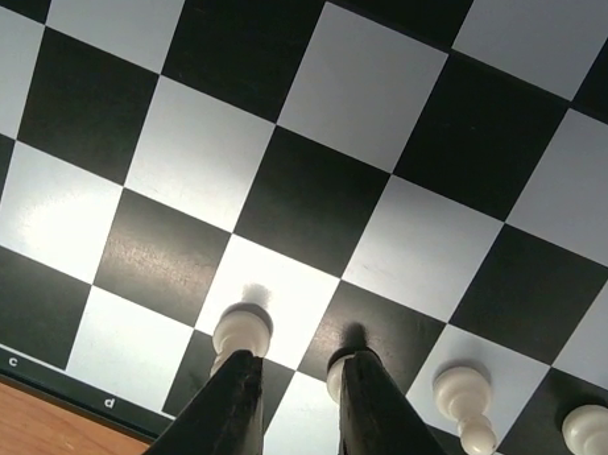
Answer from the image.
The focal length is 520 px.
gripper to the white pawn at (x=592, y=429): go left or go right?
right
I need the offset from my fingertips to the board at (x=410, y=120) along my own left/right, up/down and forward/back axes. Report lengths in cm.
2.5 to the right, then 3.1 up, then 5.2 forward
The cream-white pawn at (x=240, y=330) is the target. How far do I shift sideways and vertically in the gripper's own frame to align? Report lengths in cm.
1.8 to the left, then 2.4 down
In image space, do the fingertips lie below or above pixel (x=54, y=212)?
below
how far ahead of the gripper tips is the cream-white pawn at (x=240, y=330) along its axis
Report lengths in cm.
3.7
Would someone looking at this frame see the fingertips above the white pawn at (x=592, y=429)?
yes
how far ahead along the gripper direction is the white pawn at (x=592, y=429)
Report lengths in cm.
2.5
